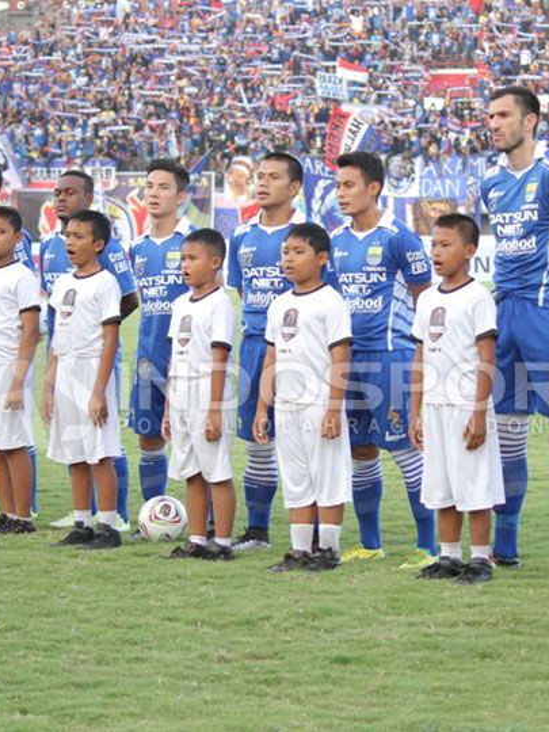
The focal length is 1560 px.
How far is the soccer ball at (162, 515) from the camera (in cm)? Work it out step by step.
Endpoints: (136, 518), (187, 518)
True size ≈ 29.8 cm
Size in the image = 187 − 136 = 51 px
Distance = focal length × true size ÷ size in the image = 1560 × 29.8 ÷ 51 = 911.5 cm
